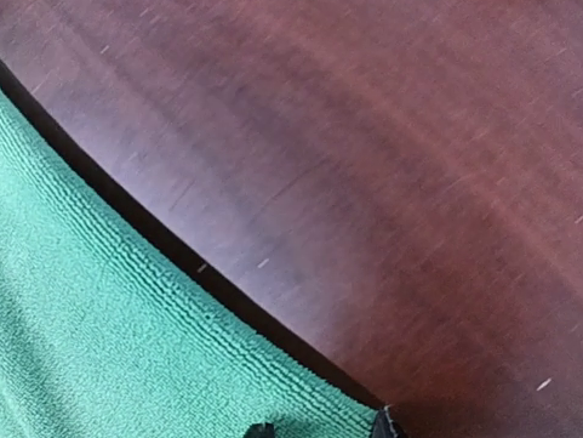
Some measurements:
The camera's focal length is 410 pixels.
does pixel <433, 416> sit closer to the lens than pixel <4, 336> does
(Y/N) Y
which of pixel <91, 425> and pixel <412, 234> does the camera see from farther away Pixel <91, 425>
Please report the distance between the lens and pixel <349, 153>. Give it in centimeters. Roughly 9.1 cm
Find the distance between pixel <459, 104> and pixel <219, 280>. Give it in centimeters. Roughly 7.1 cm
distance from camera to pixel <219, 280>? Give it in centimeters. Roughly 10.1 cm
Give the depth of pixel <459, 104> relative to the camera. Give it in centimeters. Roughly 8.4 cm
